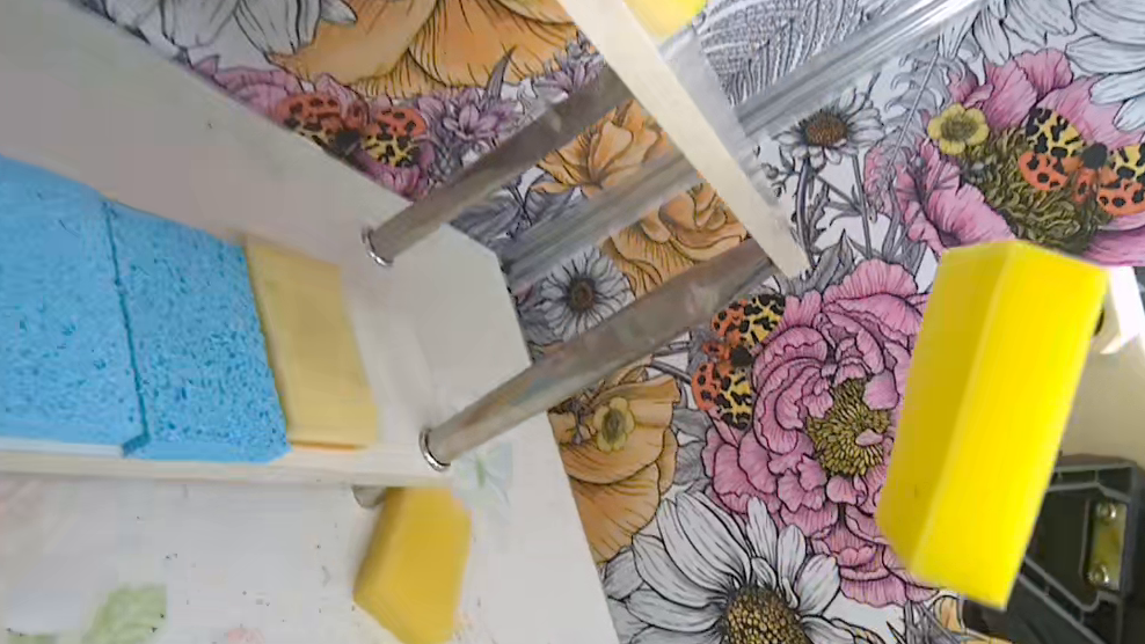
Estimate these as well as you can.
Does the rough yellow sponge at (1015,304) have a width below 30 mm? Write 1 for yes and 0 for no.
Answer:
0
Toward the rough yellow sponge at (1015,304): does the small-looking yellow sponge at (421,540) go closer to the camera or farther from the camera?
Answer:
closer
On the screen, to get to the rough yellow sponge at (1015,304), which vertical direction does the small-looking yellow sponge at (421,540) need to take?
Answer:
up
Toward which side of the frame must the rough yellow sponge at (1015,304) be moved to get to the small-looking yellow sponge at (421,540)? Say left or right.
Answer:
left
